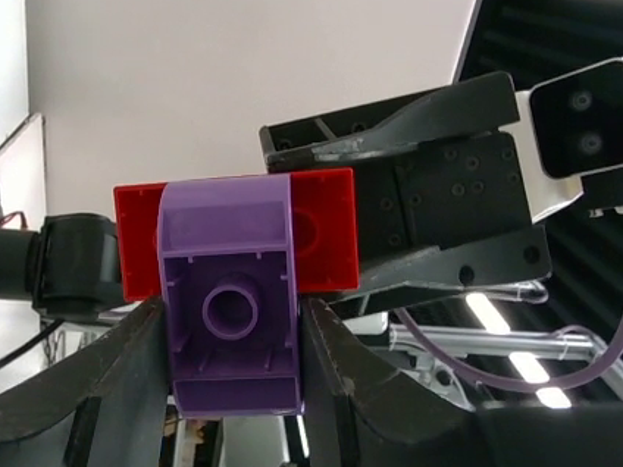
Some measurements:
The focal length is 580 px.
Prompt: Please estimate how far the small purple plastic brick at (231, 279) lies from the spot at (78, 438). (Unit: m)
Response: 0.072

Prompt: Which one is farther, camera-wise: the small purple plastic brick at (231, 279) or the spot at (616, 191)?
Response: spot at (616, 191)

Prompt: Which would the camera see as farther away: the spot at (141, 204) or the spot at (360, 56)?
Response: spot at (360, 56)

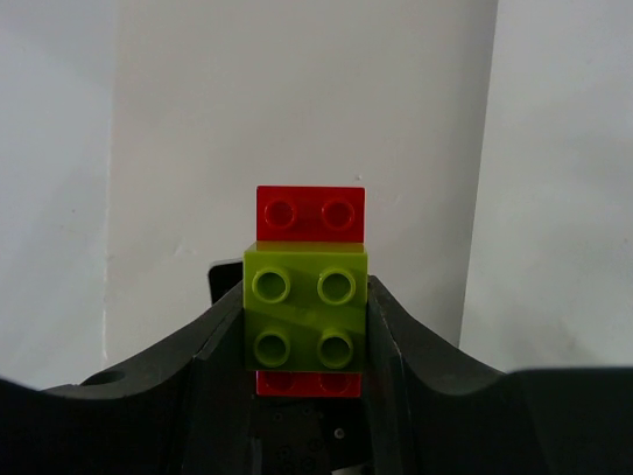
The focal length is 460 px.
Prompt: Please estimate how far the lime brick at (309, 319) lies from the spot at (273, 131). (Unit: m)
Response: 0.611

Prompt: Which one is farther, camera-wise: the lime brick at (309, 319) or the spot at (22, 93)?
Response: spot at (22, 93)

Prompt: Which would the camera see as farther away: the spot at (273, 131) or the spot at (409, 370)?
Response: spot at (273, 131)

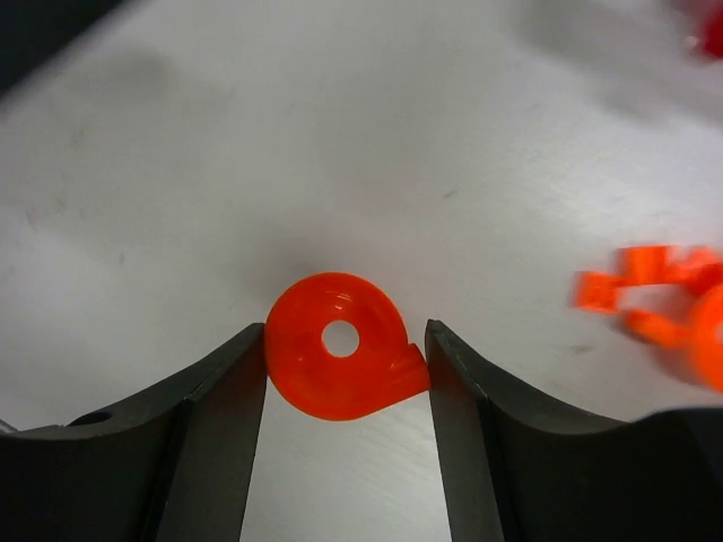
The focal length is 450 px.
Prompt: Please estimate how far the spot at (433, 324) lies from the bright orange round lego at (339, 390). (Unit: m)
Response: 0.035

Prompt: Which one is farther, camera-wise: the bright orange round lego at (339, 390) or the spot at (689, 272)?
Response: spot at (689, 272)

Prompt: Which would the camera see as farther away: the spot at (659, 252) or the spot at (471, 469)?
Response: spot at (659, 252)

